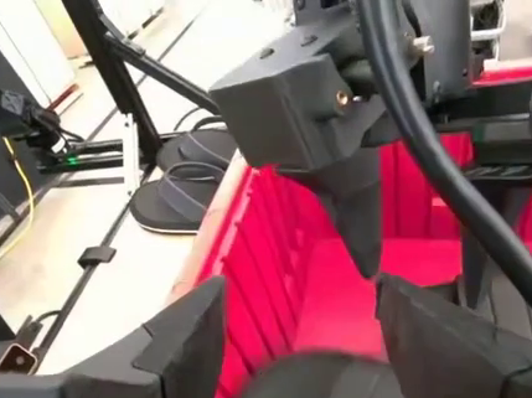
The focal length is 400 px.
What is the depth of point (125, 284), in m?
0.558
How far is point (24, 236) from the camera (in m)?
2.223
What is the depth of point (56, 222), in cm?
223.8
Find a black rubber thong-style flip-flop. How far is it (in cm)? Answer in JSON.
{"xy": [169, 202], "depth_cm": 60.6}
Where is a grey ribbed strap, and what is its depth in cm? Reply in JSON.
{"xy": [185, 171], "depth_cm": 63.8}
